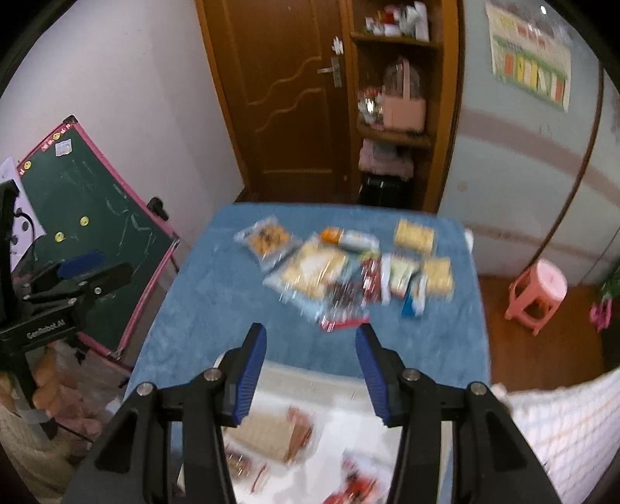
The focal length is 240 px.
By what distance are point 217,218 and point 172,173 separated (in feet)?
2.38

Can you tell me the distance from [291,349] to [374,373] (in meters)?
0.30

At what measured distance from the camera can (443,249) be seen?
1.495 feet

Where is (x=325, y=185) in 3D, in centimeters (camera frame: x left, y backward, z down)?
(-10.7, -166.0, -59.5)

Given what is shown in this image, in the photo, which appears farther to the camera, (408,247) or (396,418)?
(408,247)

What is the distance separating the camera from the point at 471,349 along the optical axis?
319mm

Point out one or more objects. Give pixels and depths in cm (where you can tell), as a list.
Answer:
- tan wafer pack [267,438]: 24.9 cm
- white checked cloth [573,427]
- green chalkboard [100,233]
- tray [348,392]: 29.1 cm
- pink stool [538,291]

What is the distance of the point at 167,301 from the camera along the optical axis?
1.500ft

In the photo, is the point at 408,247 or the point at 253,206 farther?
the point at 253,206

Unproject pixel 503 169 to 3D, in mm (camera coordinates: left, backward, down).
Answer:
(-759, -642, -385)

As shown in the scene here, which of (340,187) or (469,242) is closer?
(469,242)

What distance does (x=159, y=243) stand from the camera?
71.8 centimetres

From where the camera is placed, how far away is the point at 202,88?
1.03m

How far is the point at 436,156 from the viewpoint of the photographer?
2.308 ft

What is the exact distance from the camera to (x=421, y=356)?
33.0cm

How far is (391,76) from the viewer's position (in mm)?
650

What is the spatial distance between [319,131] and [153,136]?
98.8cm

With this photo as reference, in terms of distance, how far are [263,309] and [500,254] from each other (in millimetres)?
1237
